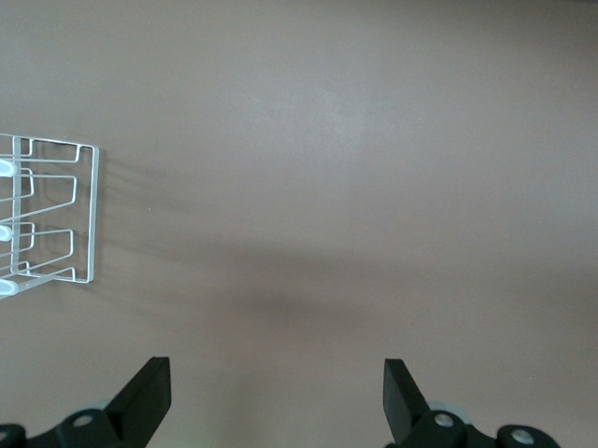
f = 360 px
Distance of point column 181, row 416 from the lens? I need it in inches. Roughly is fine. Format: JSON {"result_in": 26}
I need to know: is point column 142, row 201 over 50 inches from the camera? Format: JSON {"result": false}
Quick one: depth of point column 38, row 158? I need it in inches. Roughly is fine. Format: JSON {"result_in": 23}
Which one is closer to the lens, point column 399, row 159 or point column 57, row 412, in this image? Format: JSON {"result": "point column 399, row 159"}
What's the as-the-crow-flies distance from point column 181, row 416 to point column 399, row 159? I need it in inches. Roughly is fine. Format: JSON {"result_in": 23}
